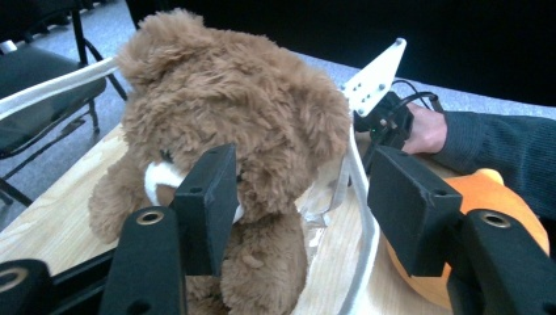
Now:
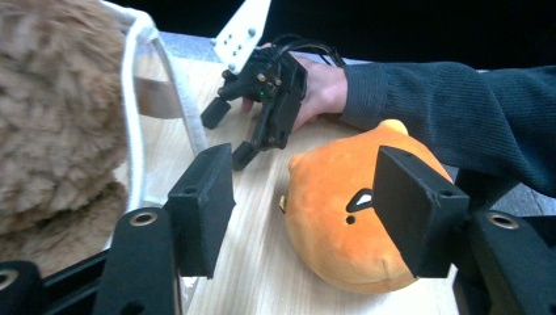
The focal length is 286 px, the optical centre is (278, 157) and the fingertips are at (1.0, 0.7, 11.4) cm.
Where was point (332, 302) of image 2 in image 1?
[418, 312]
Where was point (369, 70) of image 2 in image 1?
[468, 119]
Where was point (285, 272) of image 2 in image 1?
[378, 282]
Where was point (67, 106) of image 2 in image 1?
[314, 157]
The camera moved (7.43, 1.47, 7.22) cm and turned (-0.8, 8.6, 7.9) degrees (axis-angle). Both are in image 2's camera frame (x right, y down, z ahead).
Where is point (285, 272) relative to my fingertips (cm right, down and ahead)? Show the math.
Match in image 1: (378, 282)
Lens distortion: small
Without the rotation = (378, 282) rotated by (0.8, -8.6, -7.9) degrees = (347, 261)
Disparity in x = 347 − 285 = 62 px
Pixels from centre = 347 − 278 = 69 px
Depth = (focal length × move right − pixels from centre × move ahead) / disparity = (286 × 7.43 − 69 × 7.22) / 62 = (2124.98 − 498.18) / 62 = 1626.8 / 62 = 26.2 cm
Right of the camera = (x − centre x) × depth / focal length = (285 − 278) × 26.2 / 286 = 0.6 cm
Down from the camera = (y − centre y) × depth / focal length = (272 − 157) × 26.2 / 286 = 10.5 cm
From the fingertips = (right, down, depth) − fingertips = (0.6, 10.5, 26.2) − (1.0, 0.7, 11.4) = (-0.4, 9.8, 14.8) cm
Is that point where the fingertips would close? no
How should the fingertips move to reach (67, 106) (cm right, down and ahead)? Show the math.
Match in image 1: (314, 157)
Lens distortion: small
Without the rotation = (314, 157) rotated by (0.8, -8.6, -7.9) degrees = (270, 151)
Disparity in x = 270 − 67 = 203 px
Pixels from centre = 270 − 278 = -8 px
Depth = (focal length × move right − pixels from centre × move ahead) / disparity = (286 × 7.43 − (-8) × 7.22) / 203 = (2124.98 − (-57.76)) / 203 = 2182.74 / 203 = 10.8 cm
Right of the camera = (x − centre x) × depth / focal length = (67 − 278) × 10.8 / 286 = -8.0 cm
Down from the camera = (y − centre y) × depth / focal length = (106 − 157) × 10.8 / 286 = -1.9 cm
From the fingertips = (right, down, depth) − fingertips = (-8.0, -1.9, 10.8) − (1.0, 0.7, 11.4) = (-9.0, -2.6, -0.6) cm
Is that point where the fingertips would close? no
